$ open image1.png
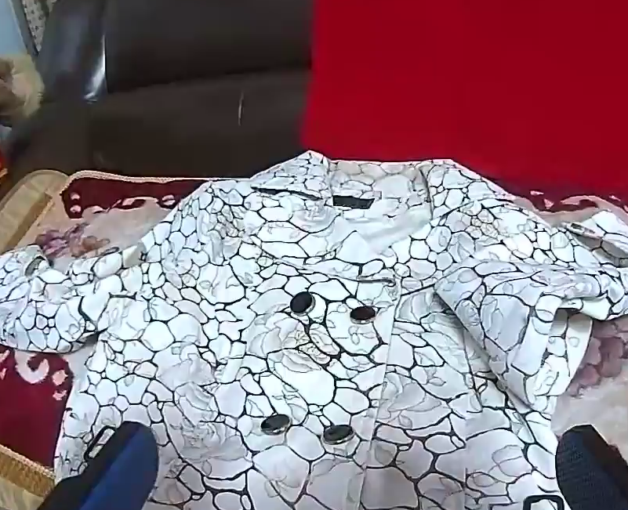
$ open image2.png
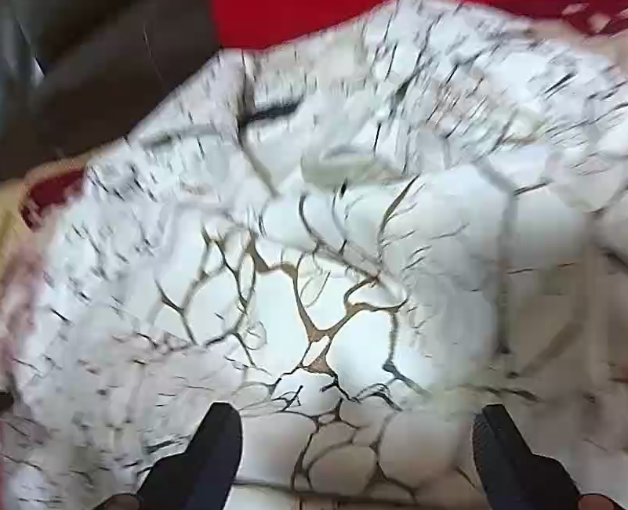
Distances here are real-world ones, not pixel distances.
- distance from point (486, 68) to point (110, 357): 29.8 centimetres.
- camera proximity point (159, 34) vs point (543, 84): Point (543, 84).
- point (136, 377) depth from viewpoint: 28.4 centimetres.
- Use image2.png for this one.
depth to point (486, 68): 22.3 centimetres.
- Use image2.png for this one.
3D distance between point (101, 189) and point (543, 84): 40.6 centimetres.
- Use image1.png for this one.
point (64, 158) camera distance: 80.4 centimetres.
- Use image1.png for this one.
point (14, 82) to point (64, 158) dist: 19.6 centimetres.
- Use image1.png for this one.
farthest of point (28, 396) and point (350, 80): Point (350, 80).
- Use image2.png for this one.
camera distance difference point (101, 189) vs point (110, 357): 13.7 centimetres.
